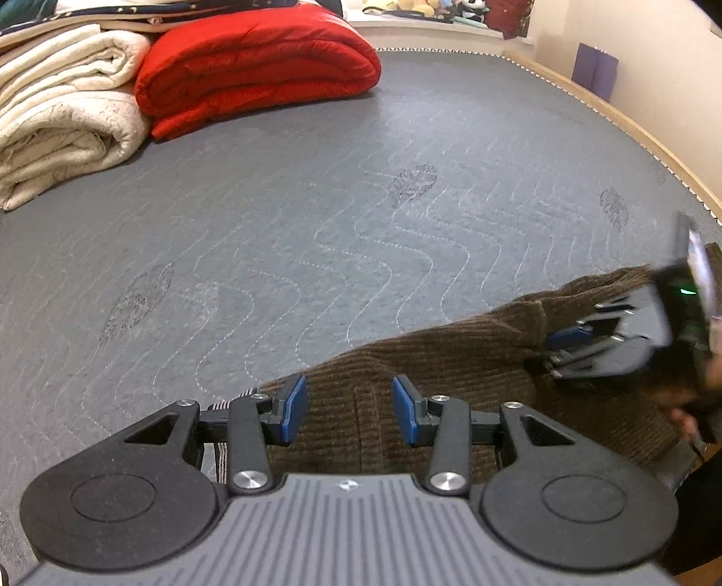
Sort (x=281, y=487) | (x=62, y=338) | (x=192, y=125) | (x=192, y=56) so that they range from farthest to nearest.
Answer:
(x=192, y=125) → (x=192, y=56) → (x=62, y=338) → (x=281, y=487)

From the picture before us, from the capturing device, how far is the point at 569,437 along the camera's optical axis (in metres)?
0.072

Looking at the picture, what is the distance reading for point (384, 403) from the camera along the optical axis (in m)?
0.261

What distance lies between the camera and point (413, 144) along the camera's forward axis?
1.899 ft

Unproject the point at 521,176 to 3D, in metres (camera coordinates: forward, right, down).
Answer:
(0.522, 0.308, -0.226)

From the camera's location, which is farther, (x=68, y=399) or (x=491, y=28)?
(x=491, y=28)

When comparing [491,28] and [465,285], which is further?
[491,28]

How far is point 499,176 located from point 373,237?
0.284 m

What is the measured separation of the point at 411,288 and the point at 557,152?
0.554 meters

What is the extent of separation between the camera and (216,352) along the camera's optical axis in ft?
1.085

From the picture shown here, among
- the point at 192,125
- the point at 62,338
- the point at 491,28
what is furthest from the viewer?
the point at 491,28

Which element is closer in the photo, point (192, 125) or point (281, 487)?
point (281, 487)

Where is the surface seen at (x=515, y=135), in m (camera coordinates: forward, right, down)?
(0.629, 0.371, -0.376)

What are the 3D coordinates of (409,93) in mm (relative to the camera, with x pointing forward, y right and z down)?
(759, 156, -551)

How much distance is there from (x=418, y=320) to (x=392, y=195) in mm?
218

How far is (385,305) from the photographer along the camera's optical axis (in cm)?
36.4

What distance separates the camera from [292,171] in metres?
0.527

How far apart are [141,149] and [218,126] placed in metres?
0.202

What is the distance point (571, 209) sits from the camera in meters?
0.473

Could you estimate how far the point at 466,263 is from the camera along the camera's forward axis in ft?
1.307

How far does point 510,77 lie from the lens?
954mm

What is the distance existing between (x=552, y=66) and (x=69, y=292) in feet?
6.507

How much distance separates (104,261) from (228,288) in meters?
0.239
